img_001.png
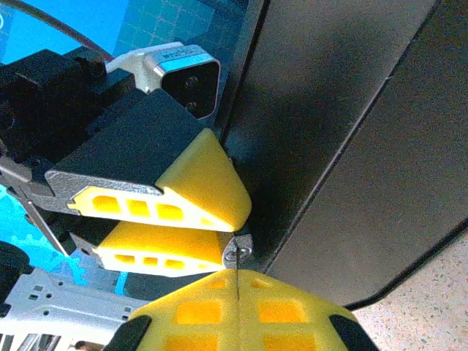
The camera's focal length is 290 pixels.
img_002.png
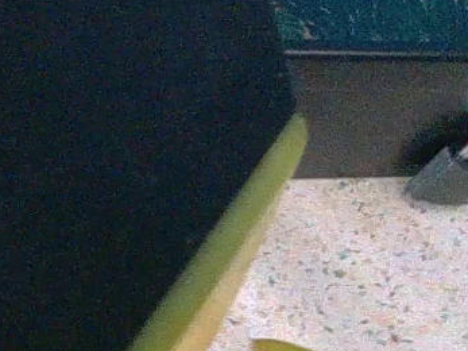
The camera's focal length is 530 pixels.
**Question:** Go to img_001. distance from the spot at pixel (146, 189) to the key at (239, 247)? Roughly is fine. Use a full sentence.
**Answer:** The distance from the spot at pixel (146, 189) to the key at (239, 247) is 0.04 m.

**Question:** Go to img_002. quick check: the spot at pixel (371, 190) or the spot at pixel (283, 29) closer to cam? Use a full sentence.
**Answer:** When the spot at pixel (371, 190) and the spot at pixel (283, 29) are compared by distance to the camera, the closer is the spot at pixel (283, 29).

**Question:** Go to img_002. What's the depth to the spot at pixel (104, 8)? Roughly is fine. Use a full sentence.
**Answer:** The spot at pixel (104, 8) sits 0.04 m from the camera.

